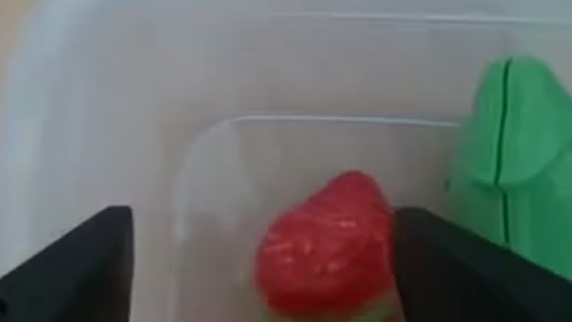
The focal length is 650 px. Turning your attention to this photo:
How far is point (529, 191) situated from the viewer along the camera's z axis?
0.12 meters

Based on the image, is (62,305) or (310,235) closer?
(62,305)

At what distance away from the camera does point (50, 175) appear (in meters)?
0.15

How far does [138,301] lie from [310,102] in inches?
2.40

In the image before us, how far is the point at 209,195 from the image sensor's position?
0.15 m

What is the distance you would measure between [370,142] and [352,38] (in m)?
0.02

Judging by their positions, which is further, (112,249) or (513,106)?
(513,106)

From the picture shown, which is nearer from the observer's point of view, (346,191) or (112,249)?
(112,249)

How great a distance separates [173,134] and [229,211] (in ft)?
0.07

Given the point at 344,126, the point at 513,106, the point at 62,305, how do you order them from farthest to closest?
the point at 344,126
the point at 513,106
the point at 62,305

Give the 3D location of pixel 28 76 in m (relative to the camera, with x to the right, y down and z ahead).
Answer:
(-0.064, -0.021, 0.153)

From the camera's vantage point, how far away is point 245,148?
5.88 inches

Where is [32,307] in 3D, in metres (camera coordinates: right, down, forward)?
(-0.028, 0.016, 0.069)

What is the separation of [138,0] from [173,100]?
0.088ft

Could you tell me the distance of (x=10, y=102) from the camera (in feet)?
0.50

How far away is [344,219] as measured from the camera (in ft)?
0.42

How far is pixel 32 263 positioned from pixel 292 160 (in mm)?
77

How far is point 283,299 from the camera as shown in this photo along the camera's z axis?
5.05 inches

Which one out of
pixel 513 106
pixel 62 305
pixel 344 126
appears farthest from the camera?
pixel 344 126

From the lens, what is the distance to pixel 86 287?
0.254 ft

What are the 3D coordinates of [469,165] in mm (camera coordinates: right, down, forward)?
(33, 1, 122)

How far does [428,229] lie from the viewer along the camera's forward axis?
0.10 metres
